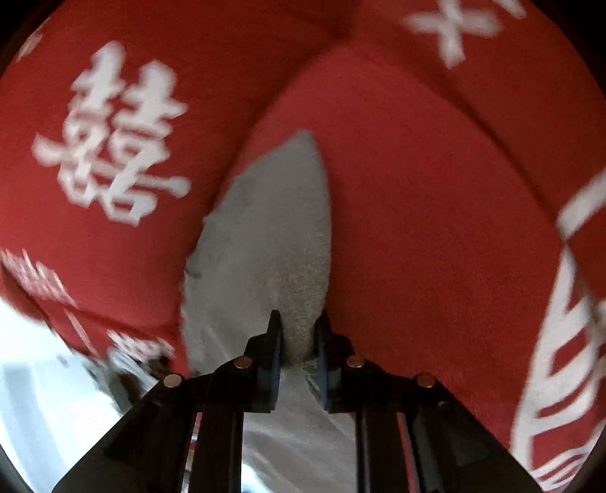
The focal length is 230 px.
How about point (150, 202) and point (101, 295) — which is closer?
point (150, 202)

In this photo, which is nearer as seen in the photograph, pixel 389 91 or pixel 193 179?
pixel 389 91

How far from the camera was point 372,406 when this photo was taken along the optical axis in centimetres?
6.1

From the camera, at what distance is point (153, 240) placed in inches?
11.38

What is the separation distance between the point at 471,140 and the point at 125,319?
730 millimetres

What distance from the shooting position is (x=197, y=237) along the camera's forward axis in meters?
0.352

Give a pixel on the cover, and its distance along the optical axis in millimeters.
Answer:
[417, 189], 105 millimeters

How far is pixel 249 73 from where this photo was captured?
6.20 inches

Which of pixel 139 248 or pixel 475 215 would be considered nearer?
pixel 475 215

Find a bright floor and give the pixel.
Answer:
(45, 398)

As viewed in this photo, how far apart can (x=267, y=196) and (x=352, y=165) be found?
0.227ft

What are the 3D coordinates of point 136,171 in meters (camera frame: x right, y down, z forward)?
(-0.169, -0.089, 0.186)

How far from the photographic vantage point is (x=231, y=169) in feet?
0.798

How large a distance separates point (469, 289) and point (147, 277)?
0.459m

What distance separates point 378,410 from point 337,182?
0.407ft

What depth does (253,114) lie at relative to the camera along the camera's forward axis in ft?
0.667

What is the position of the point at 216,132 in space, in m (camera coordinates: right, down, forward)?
(-0.084, -0.125, 0.199)

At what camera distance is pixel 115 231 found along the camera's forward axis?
0.242m

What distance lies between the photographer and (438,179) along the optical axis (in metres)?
0.097
